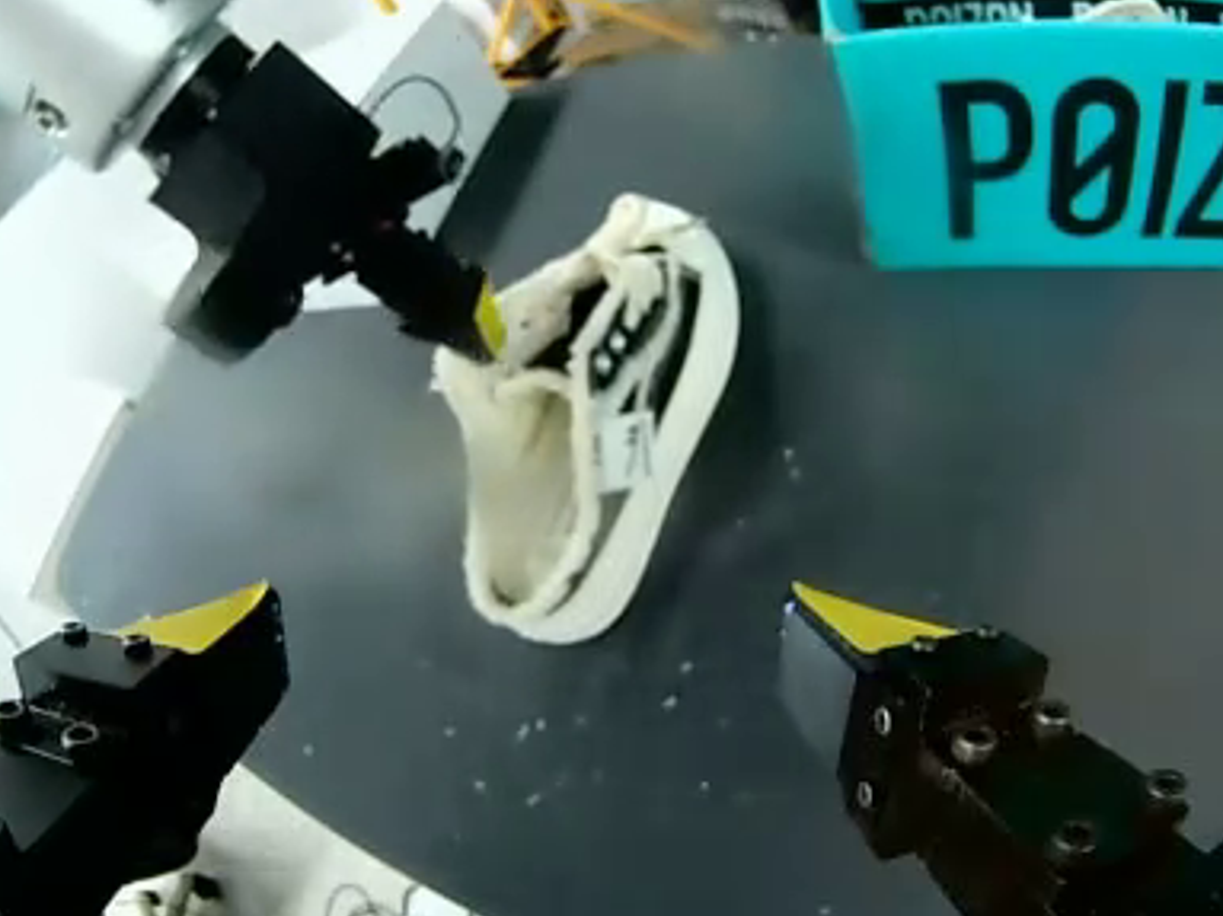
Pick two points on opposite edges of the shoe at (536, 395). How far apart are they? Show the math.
Actual size ≈ 13.9 cm
Edges: (438, 353), (687, 460)
Size in the image = √((687 − 438)² + (460 − 353)²) = 271 px
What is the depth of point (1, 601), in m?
1.147
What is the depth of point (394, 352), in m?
0.526
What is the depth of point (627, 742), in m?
0.275
